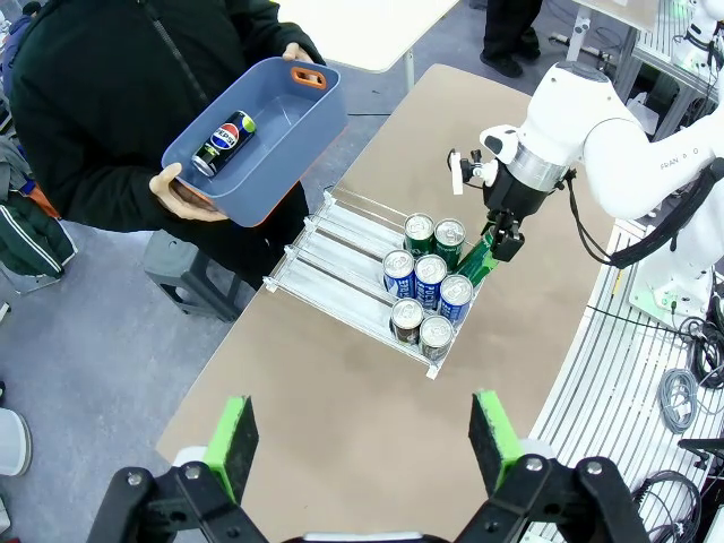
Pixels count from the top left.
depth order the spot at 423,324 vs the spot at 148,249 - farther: The spot at 148,249.
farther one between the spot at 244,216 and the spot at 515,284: The spot at 515,284.
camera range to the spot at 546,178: 50cm.
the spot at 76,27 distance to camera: 43cm.
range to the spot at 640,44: 123cm.
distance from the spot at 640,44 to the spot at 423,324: 162cm.
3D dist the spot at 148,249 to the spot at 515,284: 136cm.
